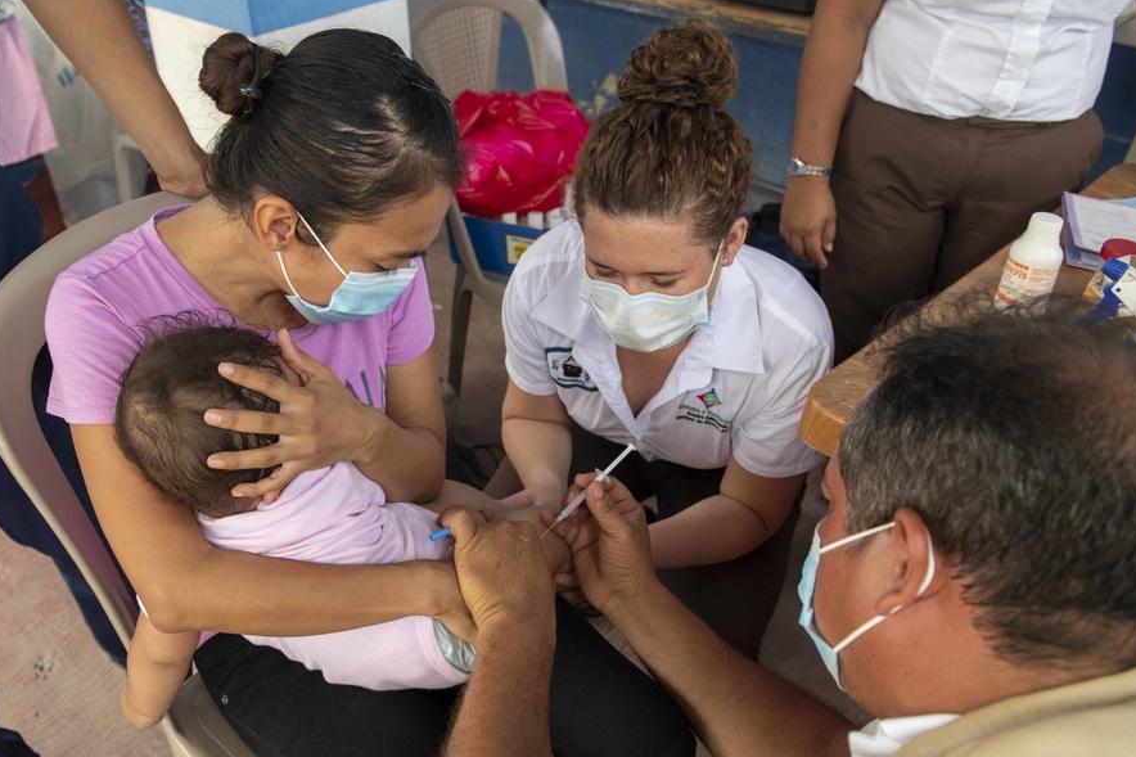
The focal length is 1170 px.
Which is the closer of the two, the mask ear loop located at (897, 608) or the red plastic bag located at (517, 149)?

The nearer one is the mask ear loop.

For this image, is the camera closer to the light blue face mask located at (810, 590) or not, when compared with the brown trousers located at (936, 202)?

yes

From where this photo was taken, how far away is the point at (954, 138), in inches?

The depth is 56 in.

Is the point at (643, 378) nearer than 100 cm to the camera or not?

no

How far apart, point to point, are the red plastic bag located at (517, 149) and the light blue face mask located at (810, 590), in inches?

Close to 40 in.

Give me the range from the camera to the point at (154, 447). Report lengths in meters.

About 0.91 m.

